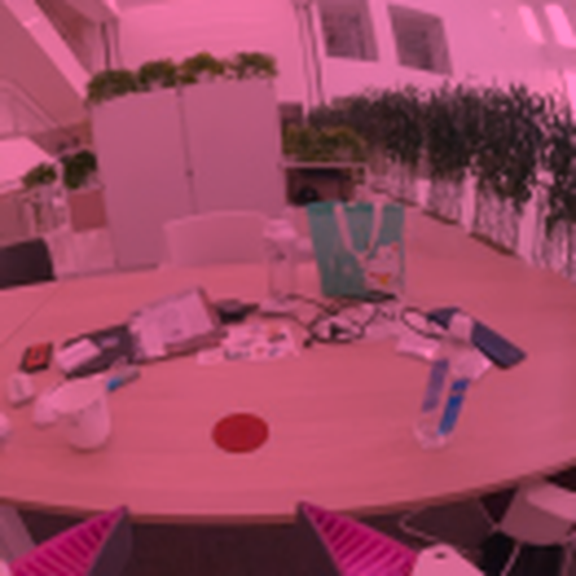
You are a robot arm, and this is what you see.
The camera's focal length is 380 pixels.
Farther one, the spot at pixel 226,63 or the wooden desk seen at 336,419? The spot at pixel 226,63.
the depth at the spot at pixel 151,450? 53.2 cm.
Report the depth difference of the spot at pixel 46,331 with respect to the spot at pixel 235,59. -200.4 cm.
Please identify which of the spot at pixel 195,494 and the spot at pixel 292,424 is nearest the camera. The spot at pixel 195,494.
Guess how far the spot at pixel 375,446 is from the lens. 55.7 cm.
